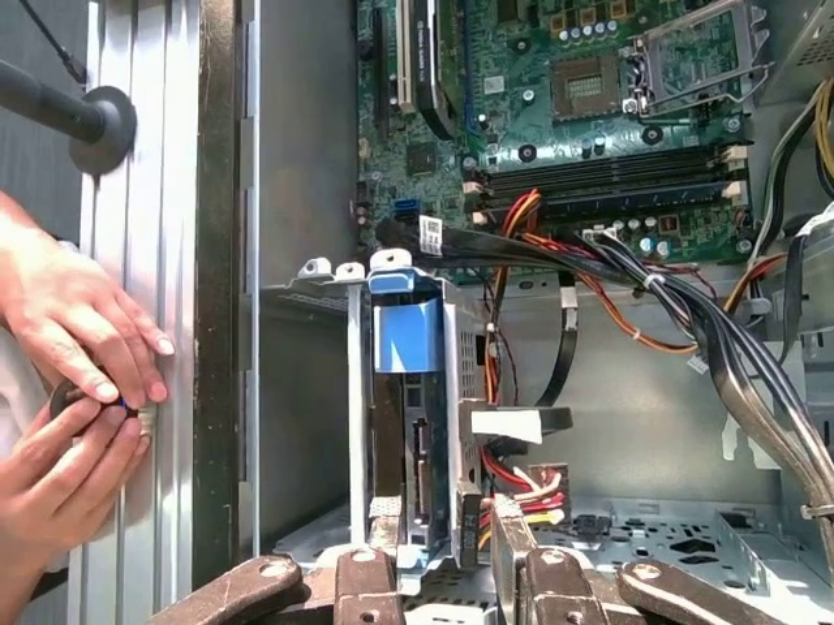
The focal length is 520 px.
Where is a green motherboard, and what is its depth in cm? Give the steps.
Location: (537, 74)
Opposite edges: (360, 131), (744, 131)
Size in pixels = 744 - 360 = 384 px
True size ≈ 24.4 cm
Depth = focal length · true size / size in pixels = 520 · 24.4 / 384 = 33.0 cm
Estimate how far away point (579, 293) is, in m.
0.334
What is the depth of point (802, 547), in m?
0.250
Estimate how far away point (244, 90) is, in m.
0.222
